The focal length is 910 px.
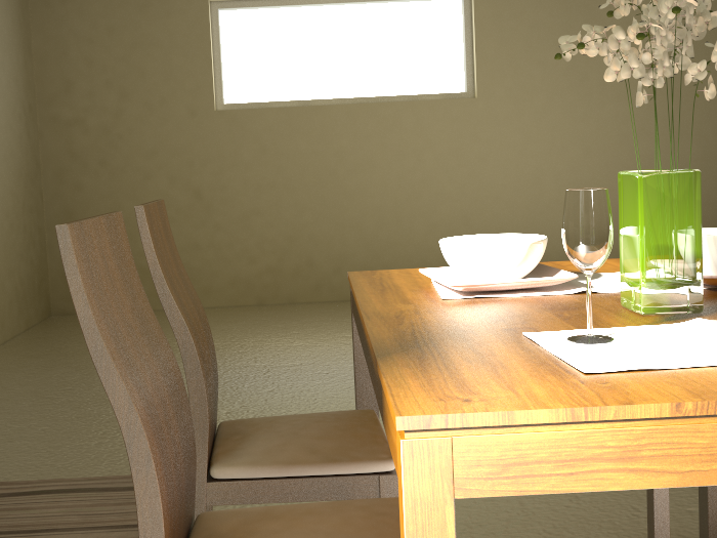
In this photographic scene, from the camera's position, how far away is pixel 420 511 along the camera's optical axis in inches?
42.0

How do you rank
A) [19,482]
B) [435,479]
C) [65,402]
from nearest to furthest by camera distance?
[435,479], [19,482], [65,402]

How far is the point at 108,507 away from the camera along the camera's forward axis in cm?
296

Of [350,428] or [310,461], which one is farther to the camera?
[350,428]

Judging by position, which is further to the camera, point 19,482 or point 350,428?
point 19,482

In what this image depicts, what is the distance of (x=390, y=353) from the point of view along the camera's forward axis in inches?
54.9

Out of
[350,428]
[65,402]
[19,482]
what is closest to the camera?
[350,428]

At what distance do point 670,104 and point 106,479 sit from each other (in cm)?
548

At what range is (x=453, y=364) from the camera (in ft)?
4.27

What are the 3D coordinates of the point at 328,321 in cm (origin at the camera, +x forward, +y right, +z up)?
(629, -21, -36)

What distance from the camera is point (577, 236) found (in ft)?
4.48

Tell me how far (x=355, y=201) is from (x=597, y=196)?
18.8ft

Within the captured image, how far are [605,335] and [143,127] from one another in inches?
235

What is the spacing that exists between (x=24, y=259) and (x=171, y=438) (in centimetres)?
544

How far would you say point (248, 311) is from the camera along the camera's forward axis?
6880 mm

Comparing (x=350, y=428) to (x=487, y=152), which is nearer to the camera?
(x=350, y=428)

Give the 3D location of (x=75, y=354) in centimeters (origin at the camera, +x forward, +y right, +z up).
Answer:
(551, -173, -52)

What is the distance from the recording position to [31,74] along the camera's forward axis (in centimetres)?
675

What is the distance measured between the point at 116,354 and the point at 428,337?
1.67 feet

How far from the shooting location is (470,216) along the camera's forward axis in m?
7.12

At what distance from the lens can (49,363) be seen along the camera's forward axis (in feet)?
17.3

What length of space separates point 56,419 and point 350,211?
3.47 meters

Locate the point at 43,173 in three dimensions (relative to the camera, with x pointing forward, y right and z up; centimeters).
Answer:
(691, -243, 74)
